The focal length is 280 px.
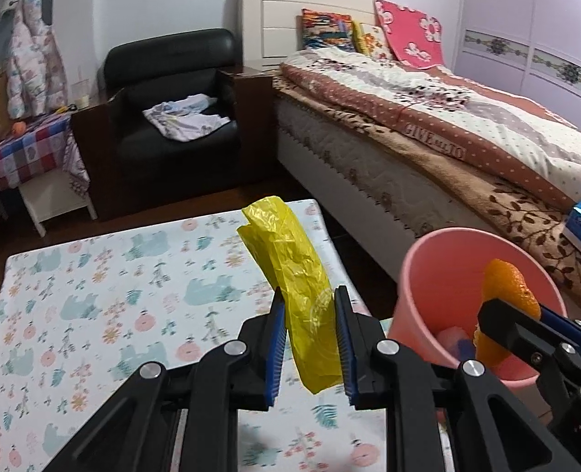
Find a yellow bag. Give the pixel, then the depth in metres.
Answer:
(301, 280), 0.115 metres

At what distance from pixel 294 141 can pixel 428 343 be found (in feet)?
3.50

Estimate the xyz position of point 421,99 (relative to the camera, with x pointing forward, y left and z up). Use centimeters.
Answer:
(71.7, -39.2, 41.4)

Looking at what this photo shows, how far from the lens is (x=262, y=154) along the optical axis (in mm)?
1290

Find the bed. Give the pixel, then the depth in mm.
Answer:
(451,144), 532 mm

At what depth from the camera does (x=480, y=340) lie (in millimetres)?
109

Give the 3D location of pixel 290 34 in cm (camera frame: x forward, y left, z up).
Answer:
(145.4, 2.7, 127.6)

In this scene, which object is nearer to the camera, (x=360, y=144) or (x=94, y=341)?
(x=94, y=341)

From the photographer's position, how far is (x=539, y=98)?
153.1cm

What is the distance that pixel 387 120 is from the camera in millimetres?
691

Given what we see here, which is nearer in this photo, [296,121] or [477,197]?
[477,197]

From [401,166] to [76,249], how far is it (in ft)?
2.28

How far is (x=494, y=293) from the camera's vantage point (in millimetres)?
107

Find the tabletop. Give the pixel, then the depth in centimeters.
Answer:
(86, 303), 26.5 centimeters

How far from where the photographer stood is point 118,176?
103.9 cm

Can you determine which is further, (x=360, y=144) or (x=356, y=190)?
(x=356, y=190)

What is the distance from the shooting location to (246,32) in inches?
53.53

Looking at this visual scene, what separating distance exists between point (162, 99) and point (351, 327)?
156.3cm

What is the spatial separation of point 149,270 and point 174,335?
101 mm

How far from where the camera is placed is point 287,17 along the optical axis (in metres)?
1.38
